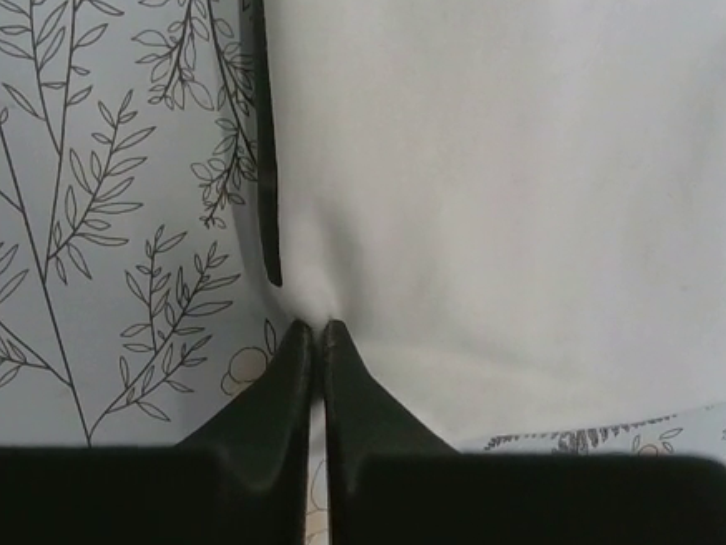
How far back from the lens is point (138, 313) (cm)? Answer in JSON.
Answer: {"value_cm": 14.0}
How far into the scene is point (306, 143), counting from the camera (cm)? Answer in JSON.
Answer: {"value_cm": 13.5}
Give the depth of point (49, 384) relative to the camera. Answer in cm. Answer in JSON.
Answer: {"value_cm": 13.9}
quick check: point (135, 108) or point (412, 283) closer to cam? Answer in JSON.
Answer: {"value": "point (135, 108)"}
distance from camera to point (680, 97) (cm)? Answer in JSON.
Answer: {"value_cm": 15.7}
